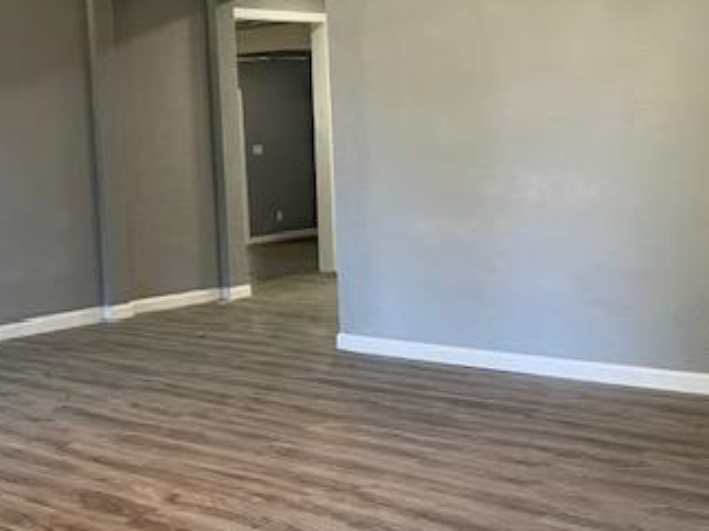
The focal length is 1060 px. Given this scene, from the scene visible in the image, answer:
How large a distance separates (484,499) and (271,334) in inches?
140

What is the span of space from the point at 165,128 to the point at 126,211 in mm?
768

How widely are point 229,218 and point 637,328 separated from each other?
13.9 ft

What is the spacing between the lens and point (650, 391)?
5.27m

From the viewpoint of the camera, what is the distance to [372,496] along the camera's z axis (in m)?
3.93

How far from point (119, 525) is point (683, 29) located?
3.37 metres

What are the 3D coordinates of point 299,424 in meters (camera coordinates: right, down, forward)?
(-0.26, 0.74, 4.96)

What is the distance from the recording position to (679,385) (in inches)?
206

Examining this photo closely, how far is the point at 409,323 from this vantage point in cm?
628

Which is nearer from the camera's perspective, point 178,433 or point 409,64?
point 178,433

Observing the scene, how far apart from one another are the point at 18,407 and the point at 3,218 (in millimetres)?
2242

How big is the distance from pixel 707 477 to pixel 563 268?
1774 millimetres

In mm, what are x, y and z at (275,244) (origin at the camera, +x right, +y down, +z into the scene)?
(-971, -259, 13038)

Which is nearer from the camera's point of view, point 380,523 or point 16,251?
point 380,523

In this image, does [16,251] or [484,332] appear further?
[16,251]

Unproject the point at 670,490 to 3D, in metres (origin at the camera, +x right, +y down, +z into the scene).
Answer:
(1.13, 0.81, 3.87)

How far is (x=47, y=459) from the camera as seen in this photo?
457 cm

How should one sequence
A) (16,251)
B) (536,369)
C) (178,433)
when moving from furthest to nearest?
(16,251) > (536,369) > (178,433)

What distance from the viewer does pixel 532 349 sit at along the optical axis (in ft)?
18.9

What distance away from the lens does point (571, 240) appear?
553cm

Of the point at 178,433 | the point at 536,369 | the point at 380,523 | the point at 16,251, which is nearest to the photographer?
the point at 380,523

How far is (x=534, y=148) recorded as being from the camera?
5618 millimetres

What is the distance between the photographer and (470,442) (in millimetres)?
4566
